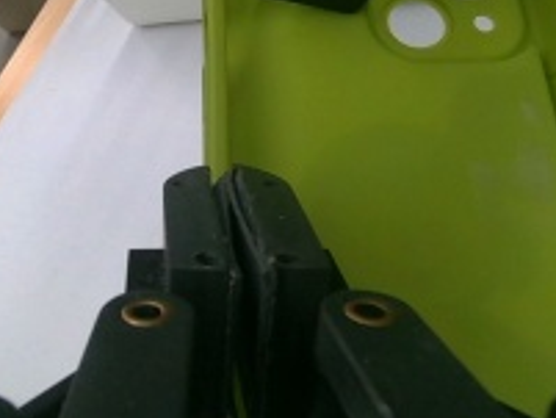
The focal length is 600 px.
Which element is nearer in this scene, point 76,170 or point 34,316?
point 34,316

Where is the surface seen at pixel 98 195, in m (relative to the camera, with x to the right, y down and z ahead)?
(-0.104, -0.008, 0.336)

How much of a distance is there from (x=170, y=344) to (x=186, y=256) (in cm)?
1.8

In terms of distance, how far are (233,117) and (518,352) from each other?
0.256ft

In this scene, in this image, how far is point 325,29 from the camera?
0.155 m

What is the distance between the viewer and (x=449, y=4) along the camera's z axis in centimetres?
16.9

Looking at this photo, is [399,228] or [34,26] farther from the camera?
[34,26]

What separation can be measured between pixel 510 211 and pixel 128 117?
26.0 cm

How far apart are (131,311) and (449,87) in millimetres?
114

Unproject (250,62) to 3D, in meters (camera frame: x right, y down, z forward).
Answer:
(-0.007, -0.037, 0.151)

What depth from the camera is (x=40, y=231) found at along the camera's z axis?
1.137ft

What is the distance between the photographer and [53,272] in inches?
12.69

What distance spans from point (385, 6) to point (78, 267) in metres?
0.222

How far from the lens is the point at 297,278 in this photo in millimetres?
79

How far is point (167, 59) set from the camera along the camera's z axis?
1.207ft

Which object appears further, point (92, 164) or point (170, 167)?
point (92, 164)

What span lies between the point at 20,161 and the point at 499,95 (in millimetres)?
331

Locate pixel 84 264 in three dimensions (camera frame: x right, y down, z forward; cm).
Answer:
(-10.4, 3.0, 31.3)

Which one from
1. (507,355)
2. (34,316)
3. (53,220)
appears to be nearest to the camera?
(507,355)

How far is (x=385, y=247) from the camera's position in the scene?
141mm

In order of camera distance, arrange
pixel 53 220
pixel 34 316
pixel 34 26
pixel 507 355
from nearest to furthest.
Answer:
pixel 507 355
pixel 34 316
pixel 53 220
pixel 34 26

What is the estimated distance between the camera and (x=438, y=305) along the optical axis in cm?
13.6

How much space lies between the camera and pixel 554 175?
0.500ft
